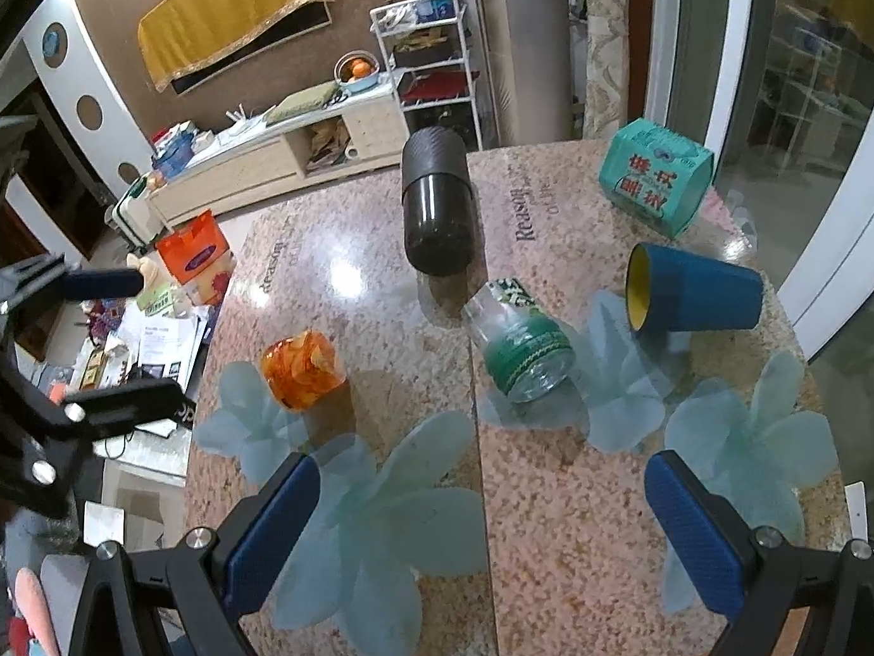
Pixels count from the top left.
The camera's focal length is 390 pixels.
Determine whether the black cylinder is wider than 5 cm. True or false?
True.

How much distance separates the camera from the black cylinder in centimeters? Number only.
34.8

Estimate the true distance between the black cylinder at 437,199 and the teal box at 655,171. Report lengths in centimeters. Number only.
20.9

So how far away from us is the teal box in this picture in centimeters? Number only.
31.3

